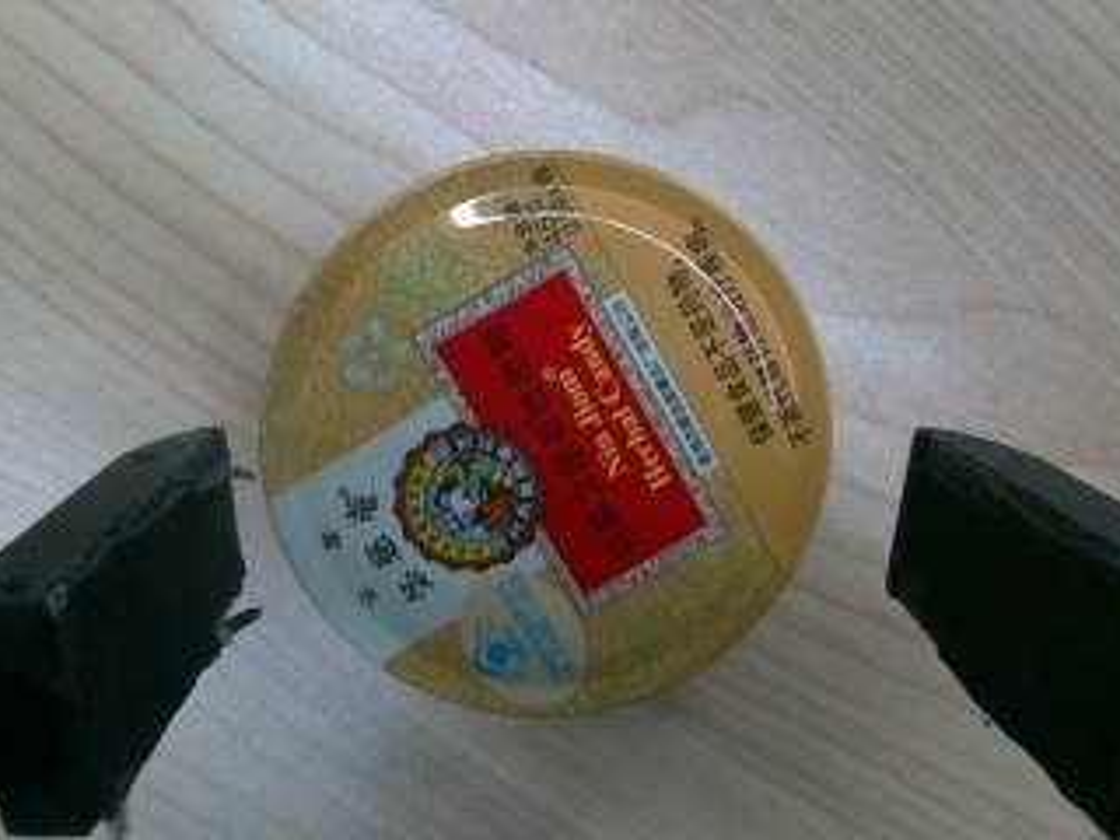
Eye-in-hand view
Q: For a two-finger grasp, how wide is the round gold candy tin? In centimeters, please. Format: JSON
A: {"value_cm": 6.8}
